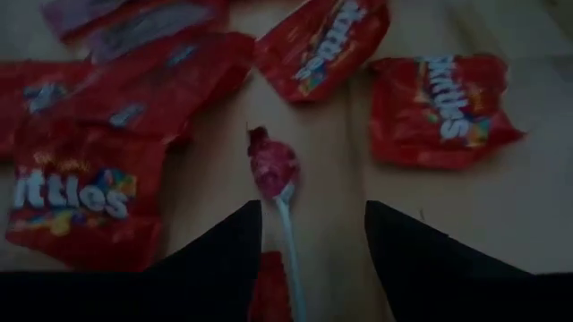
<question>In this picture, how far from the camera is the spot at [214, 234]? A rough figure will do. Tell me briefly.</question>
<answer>Relative to the camera, the spot at [214, 234] sits at a depth of 7 cm.</answer>
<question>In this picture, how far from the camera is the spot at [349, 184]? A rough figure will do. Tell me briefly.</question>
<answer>Relative to the camera, the spot at [349, 184] sits at a depth of 13 cm.</answer>
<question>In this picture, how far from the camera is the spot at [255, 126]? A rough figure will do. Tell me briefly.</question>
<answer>Relative to the camera, the spot at [255, 126] sits at a depth of 15 cm.</answer>
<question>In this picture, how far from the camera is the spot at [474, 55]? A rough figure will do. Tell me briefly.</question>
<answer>Relative to the camera, the spot at [474, 55] sits at a depth of 15 cm.</answer>
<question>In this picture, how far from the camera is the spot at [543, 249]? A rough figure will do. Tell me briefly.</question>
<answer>Relative to the camera, the spot at [543, 249] sits at a depth of 11 cm.</answer>
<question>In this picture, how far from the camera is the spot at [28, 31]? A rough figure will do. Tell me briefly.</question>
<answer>Relative to the camera, the spot at [28, 31] sits at a depth of 22 cm.</answer>
